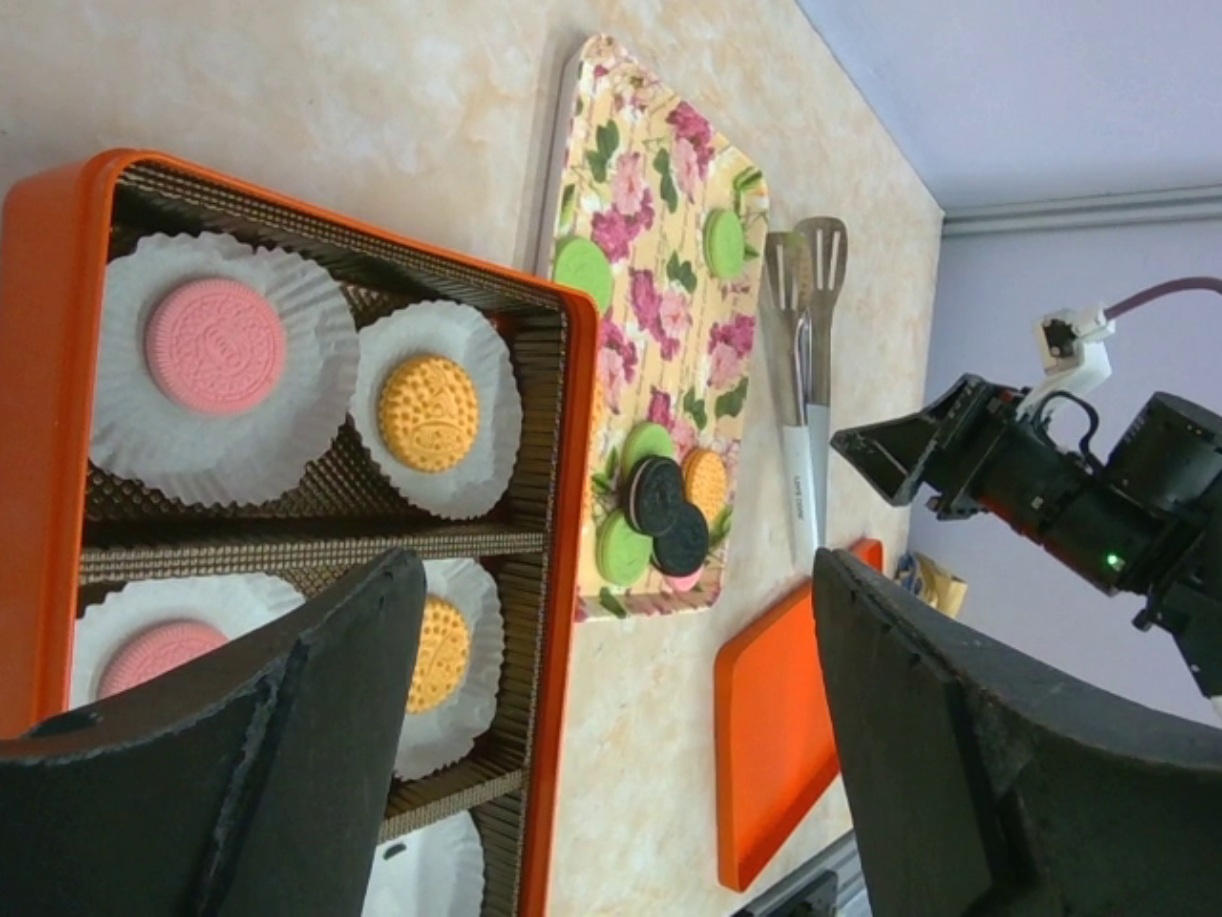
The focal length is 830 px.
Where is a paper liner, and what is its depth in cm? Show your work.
Pixel: (216, 459)
Edge pixels: (214, 503), (238, 243)
Span in pixels = sqrt((238 - 214)**2 + (503 - 243)**2) = 261 px
Physical span ~ 8.4 cm
Distance from the camera = focal length * physical span / span in pixels = 830 * 8.4 / 261 = 26.7 cm
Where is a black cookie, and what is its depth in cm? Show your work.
Pixel: (682, 543)
Edge pixels: (665, 572), (702, 516)
Span in pixels = sqrt((702 - 665)**2 + (572 - 516)**2) = 67 px
Physical span ~ 4.2 cm
Distance from the camera = focal length * physical span / span in pixels = 830 * 4.2 / 67 = 52.0 cm
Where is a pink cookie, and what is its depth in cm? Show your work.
Pixel: (216, 335)
Edge pixels: (146, 346), (285, 346)
Span in pixels = 285 - 146 = 139 px
Physical span ~ 4.4 cm
Distance from the camera = focal length * physical span / span in pixels = 830 * 4.4 / 139 = 26.3 cm
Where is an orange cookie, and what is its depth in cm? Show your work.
Pixel: (430, 400)
Edge pixels: (428, 356), (428, 472)
Span in pixels = 472 - 356 = 116 px
Physical span ~ 4.8 cm
Distance from the camera = focal length * physical span / span in pixels = 830 * 4.8 / 116 = 34.3 cm
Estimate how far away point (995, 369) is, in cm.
98.9
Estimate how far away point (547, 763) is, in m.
0.361
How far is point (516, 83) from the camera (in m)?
0.385
